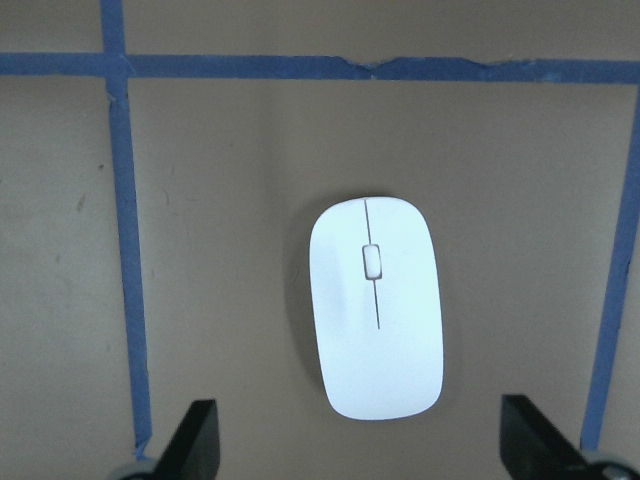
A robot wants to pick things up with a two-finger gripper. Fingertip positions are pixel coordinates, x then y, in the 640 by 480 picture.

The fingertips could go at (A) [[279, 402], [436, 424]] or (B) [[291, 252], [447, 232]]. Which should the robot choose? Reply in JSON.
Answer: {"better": "B", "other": "slips"}

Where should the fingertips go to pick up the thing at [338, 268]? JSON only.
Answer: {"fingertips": [[294, 317], [457, 301]]}

